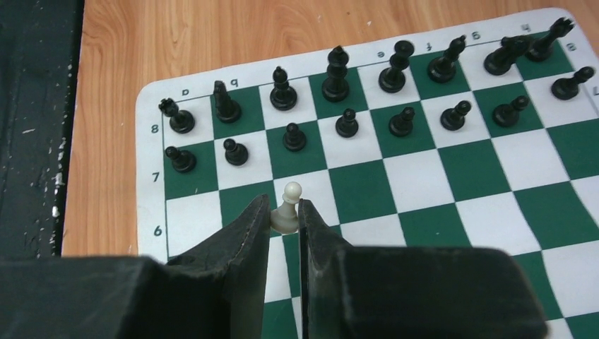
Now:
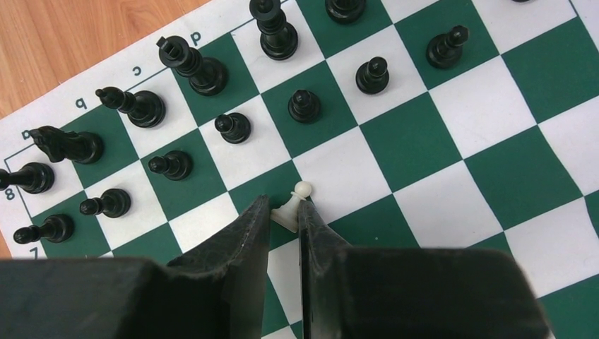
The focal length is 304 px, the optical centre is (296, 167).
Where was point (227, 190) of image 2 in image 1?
[328, 168]
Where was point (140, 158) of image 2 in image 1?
[266, 129]
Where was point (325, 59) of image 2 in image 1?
[420, 100]
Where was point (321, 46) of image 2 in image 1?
[419, 91]
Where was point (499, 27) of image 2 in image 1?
[545, 111]
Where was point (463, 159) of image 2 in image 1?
[512, 191]
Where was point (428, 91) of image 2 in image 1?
[490, 138]
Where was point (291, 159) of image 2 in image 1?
[382, 158]
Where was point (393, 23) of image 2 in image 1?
[471, 90]
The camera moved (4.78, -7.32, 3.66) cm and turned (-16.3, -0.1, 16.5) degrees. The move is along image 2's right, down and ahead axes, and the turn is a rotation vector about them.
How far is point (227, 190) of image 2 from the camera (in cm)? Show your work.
Same point in image 1: (328, 168)
Lens distortion: small
With the camera's turn undone = (328, 168) rotated by (16.3, 0.1, -16.5) degrees = (316, 71)
Shift in y = 71 - 190 = -119 px
Pixels from centre = 71 - 167 = -96 px
Depth = (focal length × move down - pixels from centre × move ahead) / shift = (304 × (-7.32) - (-96) × 3.66) / (-119) = (-2225.28 - (-351.36)) / (-119) = -1873.92 / (-119) = 15.7 cm
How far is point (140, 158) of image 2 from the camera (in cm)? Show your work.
Same point in image 1: (266, 129)
Lens distortion: small
With the camera's turn undone = (266, 129) rotated by (16.3, 0.1, -16.5) degrees = (241, 48)
Shift in y = 48 - 158 = -110 px
Pixels from centre = 48 - 167 = -119 px
Depth = (focal length × move down - pixels from centre × move ahead) / shift = (304 × (-7.32) - (-119) × 3.66) / (-110) = (-2225.28 - (-435.54)) / (-110) = -1789.74 / (-110) = 16.3 cm
